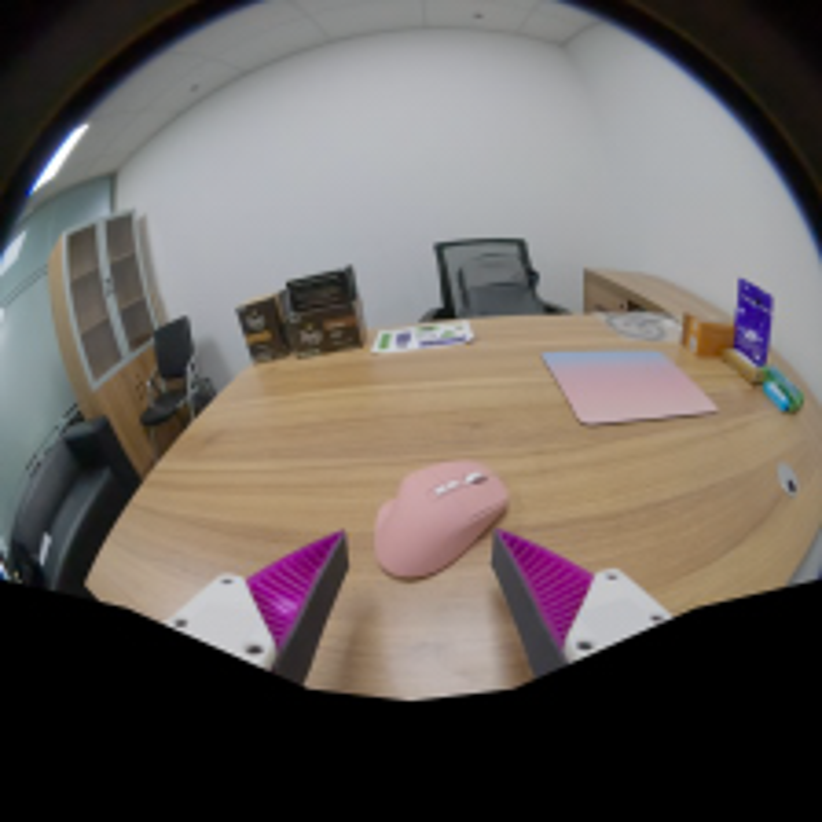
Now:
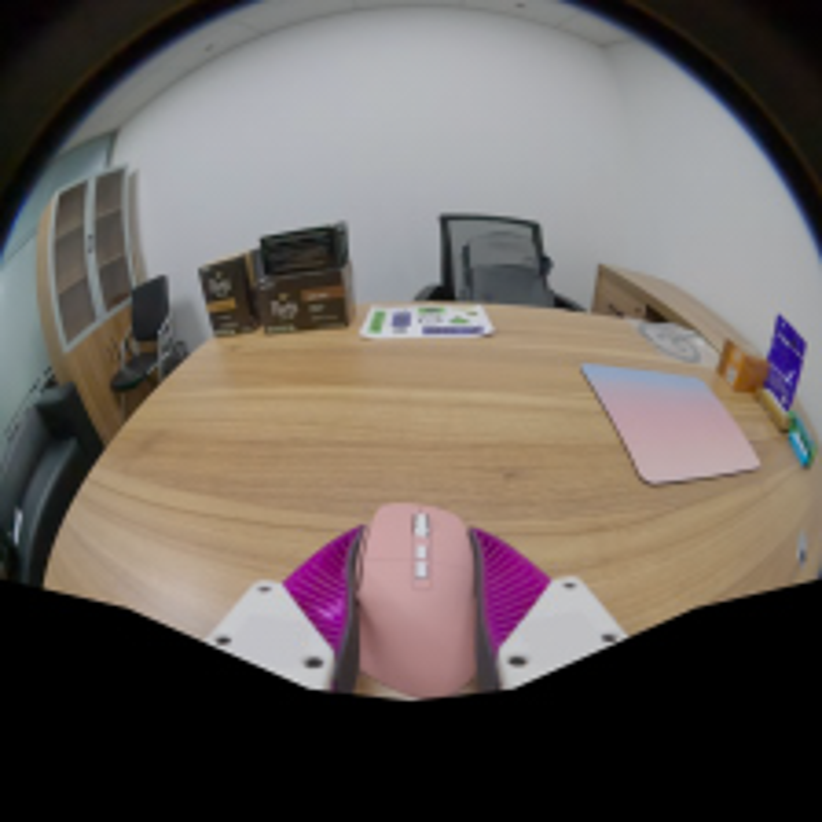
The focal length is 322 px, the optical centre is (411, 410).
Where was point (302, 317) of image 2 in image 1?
[325, 342]
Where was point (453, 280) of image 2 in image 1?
[452, 302]
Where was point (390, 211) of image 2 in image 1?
[391, 243]
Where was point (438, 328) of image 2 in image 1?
[432, 341]
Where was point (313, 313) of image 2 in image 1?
[334, 339]
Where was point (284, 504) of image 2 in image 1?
[324, 456]
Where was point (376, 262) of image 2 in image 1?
[383, 292]
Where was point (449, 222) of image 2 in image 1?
[444, 249]
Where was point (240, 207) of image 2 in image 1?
[252, 250]
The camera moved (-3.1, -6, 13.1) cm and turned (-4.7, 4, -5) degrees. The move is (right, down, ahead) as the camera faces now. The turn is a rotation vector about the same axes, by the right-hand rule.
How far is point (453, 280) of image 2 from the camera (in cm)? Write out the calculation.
In image 1: (452, 302)
Lens distortion: small
Without the rotation = (452, 302) rotated by (4.7, -4, 5) degrees = (441, 276)
Disparity in x = 441 - 453 = -12 px
Pixels from centre = 441 - 411 = 30 px
Depth = (focal length * move right - pixels from centre * move ahead) / disparity = (322 * (-3.1) - 30 * 13.1) / (-12) = (-998.2 - 393) / (-12) = -1391.2 / (-12) = 115.9 cm
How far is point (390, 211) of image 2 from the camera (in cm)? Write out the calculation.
In image 1: (391, 243)
Lens distortion: too large to triangulate
Depth ≈ 139.5 cm
